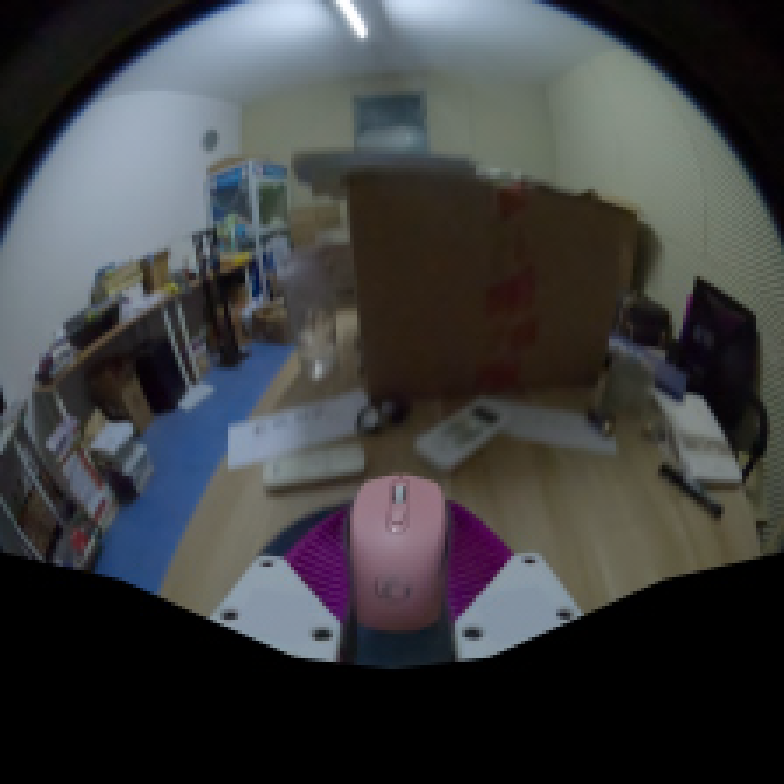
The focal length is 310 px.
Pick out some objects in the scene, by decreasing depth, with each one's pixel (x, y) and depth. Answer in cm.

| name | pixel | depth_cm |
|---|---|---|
| large cardboard box | [306, 225] | 289.2 |
| large cardboard box | [271, 320] | 228.5 |
| large cardboard box | [155, 271] | 164.0 |
| white paper sheet | [295, 428] | 40.9 |
| white paper sheet | [540, 425] | 38.3 |
| large cardboard box | [467, 285] | 35.4 |
| white remote control | [446, 446] | 33.8 |
| white remote control | [334, 460] | 33.8 |

